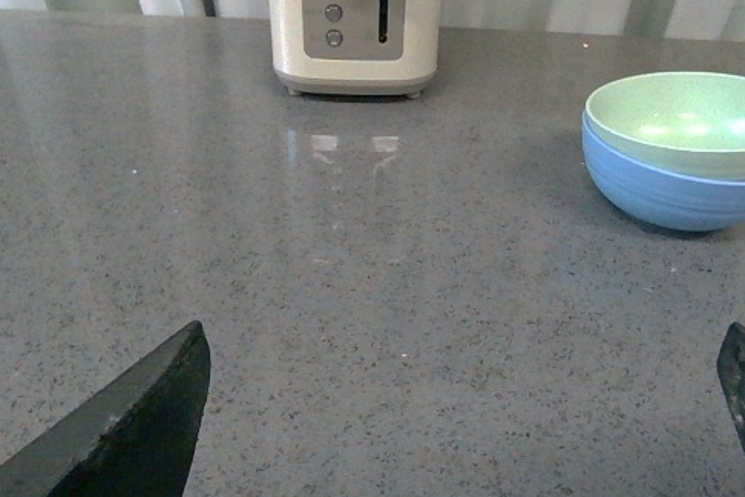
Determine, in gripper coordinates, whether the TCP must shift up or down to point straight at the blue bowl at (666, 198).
In the end effector's frame, pointing straight at the blue bowl at (666, 198) requires the gripper to move down.
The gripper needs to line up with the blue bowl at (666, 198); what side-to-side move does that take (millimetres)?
Something like 155 millimetres to the right.
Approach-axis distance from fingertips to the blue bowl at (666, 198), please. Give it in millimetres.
Close to 253 millimetres.
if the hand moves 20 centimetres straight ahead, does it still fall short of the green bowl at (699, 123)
Yes
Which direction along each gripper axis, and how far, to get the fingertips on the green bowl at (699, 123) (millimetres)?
It's 216 millimetres to the right, 99 millimetres down and 352 millimetres forward in the gripper's frame.
